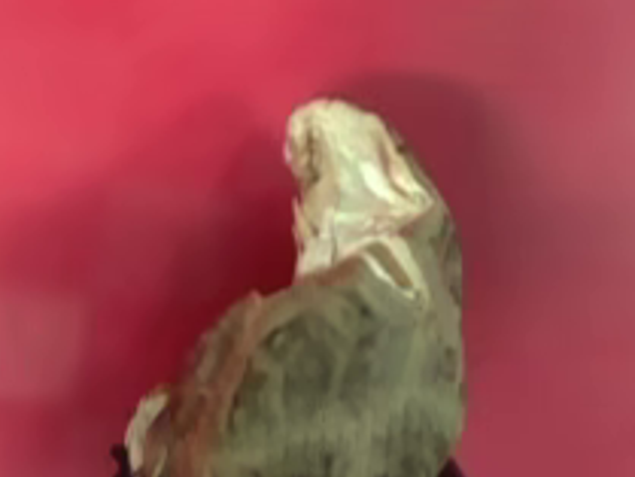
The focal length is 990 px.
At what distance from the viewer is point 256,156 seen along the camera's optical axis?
9.9 cm

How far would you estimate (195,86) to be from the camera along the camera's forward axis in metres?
0.096

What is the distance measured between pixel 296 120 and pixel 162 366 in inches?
1.13

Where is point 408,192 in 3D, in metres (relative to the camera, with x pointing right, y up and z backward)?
(0.008, 0.004, -0.090)

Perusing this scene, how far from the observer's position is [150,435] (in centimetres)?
8.6

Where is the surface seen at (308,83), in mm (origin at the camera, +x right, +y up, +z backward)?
(-1, 16, -99)

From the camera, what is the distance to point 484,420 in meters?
0.113

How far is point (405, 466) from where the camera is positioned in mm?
81

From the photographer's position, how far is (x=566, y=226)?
0.110 metres

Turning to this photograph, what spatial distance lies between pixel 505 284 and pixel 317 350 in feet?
0.121

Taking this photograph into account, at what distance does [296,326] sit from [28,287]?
0.032 meters

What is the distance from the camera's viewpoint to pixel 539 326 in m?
0.112

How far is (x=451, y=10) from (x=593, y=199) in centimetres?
2.7

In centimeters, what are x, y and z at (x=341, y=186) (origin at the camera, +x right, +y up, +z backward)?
(0.2, 0.5, -8.9)

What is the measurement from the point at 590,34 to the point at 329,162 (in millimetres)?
35

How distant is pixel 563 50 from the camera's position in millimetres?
105

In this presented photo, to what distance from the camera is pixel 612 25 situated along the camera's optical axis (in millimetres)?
106
